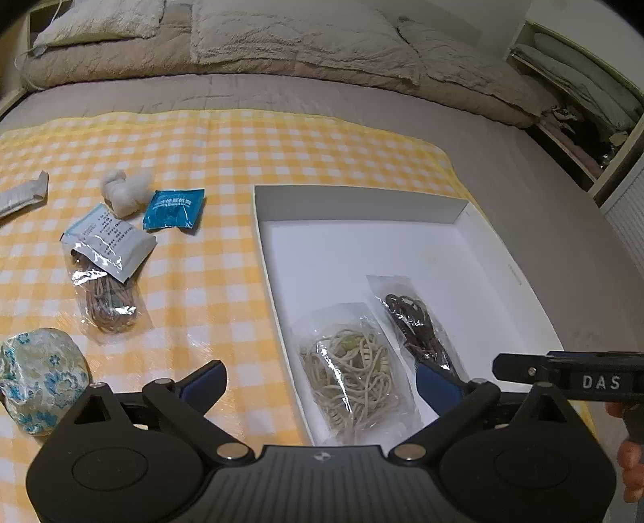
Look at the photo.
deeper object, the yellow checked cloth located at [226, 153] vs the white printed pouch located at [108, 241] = the yellow checked cloth
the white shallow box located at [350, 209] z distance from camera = 35.2 centimetres
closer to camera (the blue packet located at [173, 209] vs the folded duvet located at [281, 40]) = the blue packet
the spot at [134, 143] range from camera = 36.4 centimetres
